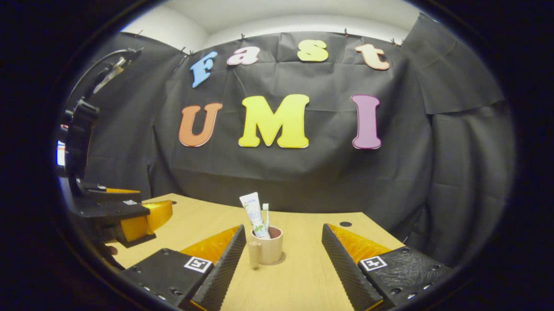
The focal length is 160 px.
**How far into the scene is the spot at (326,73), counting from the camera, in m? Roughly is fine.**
~0.74m

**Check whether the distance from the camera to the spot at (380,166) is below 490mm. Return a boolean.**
False

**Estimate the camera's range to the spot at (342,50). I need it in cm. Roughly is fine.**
~74cm

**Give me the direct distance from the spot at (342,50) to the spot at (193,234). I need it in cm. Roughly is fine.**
~138cm

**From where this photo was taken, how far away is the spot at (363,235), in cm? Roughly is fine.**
~42cm

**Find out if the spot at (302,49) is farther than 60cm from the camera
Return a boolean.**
True

